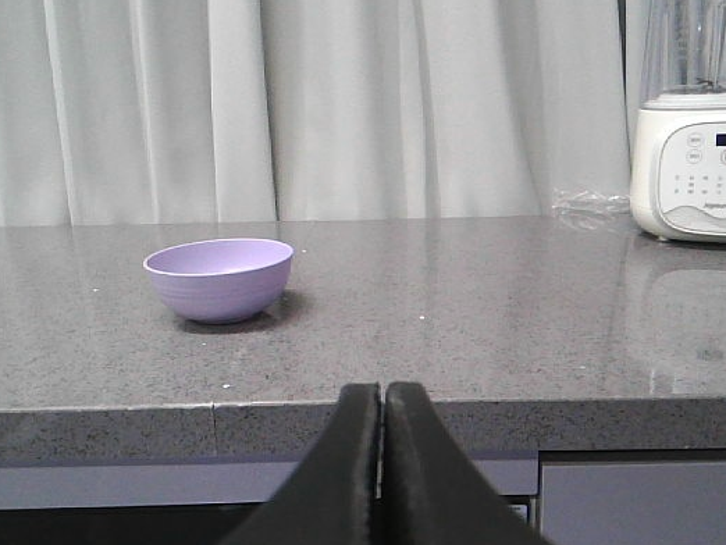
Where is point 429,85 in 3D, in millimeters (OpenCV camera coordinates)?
(101, -287, 1060)

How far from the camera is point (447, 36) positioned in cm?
103.5

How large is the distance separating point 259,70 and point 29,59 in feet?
1.137

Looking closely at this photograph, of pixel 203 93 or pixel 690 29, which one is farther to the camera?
pixel 203 93

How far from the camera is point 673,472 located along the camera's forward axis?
0.493 meters

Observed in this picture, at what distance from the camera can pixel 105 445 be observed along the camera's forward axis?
490 mm

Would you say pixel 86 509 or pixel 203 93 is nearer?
pixel 86 509

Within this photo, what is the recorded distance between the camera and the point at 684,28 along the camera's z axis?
0.916m

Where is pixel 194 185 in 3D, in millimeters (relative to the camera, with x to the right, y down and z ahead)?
(-264, -137, 1098)

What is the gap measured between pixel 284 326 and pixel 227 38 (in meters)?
0.574

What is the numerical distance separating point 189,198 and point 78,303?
16.47 inches

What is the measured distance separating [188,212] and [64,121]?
0.222 meters

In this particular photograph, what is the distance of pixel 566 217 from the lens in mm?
1038

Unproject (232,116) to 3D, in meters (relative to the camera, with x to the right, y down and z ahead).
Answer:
(-0.196, -0.237, 1.053)

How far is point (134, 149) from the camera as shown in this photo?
109.7cm

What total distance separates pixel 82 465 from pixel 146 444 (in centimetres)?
5.7

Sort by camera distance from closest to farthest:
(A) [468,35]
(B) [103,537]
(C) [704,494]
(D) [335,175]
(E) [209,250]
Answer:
(C) [704,494] < (B) [103,537] < (E) [209,250] < (A) [468,35] < (D) [335,175]

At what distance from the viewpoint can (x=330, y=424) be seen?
102 millimetres

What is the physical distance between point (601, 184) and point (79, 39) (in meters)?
0.817

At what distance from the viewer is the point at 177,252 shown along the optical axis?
68.1cm

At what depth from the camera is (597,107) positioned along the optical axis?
1.048 m

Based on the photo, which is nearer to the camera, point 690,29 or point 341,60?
point 690,29

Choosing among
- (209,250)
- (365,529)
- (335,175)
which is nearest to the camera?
(365,529)
